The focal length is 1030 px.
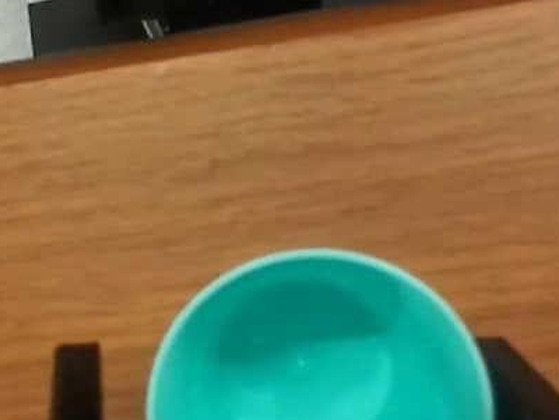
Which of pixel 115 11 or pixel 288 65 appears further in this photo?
pixel 115 11

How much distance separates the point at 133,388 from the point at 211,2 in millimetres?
632

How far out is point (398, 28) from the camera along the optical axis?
8.56 inches

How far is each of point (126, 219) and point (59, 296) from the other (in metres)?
0.022

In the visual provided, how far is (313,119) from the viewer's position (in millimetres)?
217

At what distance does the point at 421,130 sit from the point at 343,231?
25mm

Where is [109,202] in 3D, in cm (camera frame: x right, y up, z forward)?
(-3.6, 0.2, 21.7)

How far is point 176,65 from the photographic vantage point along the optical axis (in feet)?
0.716

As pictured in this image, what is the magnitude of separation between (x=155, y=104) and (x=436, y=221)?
6.2 centimetres

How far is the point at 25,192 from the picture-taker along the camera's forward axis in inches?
8.55

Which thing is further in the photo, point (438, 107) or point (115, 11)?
point (115, 11)

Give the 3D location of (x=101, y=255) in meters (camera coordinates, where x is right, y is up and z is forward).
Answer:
(-0.038, -0.010, 0.216)

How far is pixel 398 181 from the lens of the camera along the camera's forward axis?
216mm

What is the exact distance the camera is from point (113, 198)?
0.711 ft

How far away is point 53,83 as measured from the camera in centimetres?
21.8

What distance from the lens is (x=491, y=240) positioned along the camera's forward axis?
0.215m

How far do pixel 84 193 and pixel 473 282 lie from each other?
0.269ft

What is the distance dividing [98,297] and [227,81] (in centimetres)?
5.3

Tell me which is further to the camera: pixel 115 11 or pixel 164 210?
pixel 115 11

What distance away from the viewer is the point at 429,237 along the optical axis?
0.706 ft

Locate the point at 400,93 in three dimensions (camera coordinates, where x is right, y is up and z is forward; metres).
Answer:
(0.024, 0.023, 0.217)
